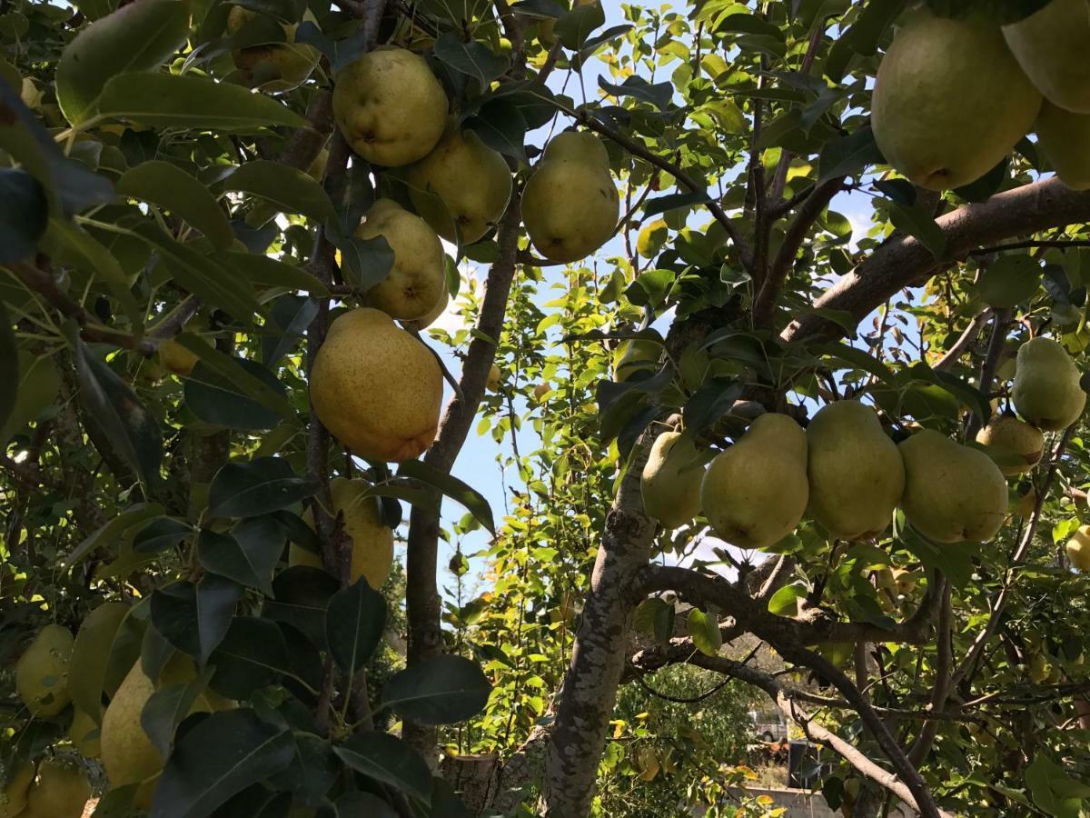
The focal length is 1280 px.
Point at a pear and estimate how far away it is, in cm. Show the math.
Location: (949, 100)
Endpoints: (936, 187), (963, 20)
Size in pixels = √((963 - 936)² + (187 - 20)²) = 169 px
Physical size ≈ 7.5 cm
Depth = focal length × physical size / size in pixels = 1280 × 7.5 / 169 = 56.8 cm
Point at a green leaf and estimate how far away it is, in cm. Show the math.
Location: (192, 104)
Endpoints: (103, 94), (305, 120)
Size in pixels = √((305 - 103)² + (120 - 94)²) = 204 px
Physical size ≈ 9.2 cm
Depth = focal length × physical size / size in pixels = 1280 × 9.2 / 204 = 57.7 cm
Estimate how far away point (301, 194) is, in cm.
68.6
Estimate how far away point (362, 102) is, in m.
0.759
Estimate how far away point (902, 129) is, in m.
0.583
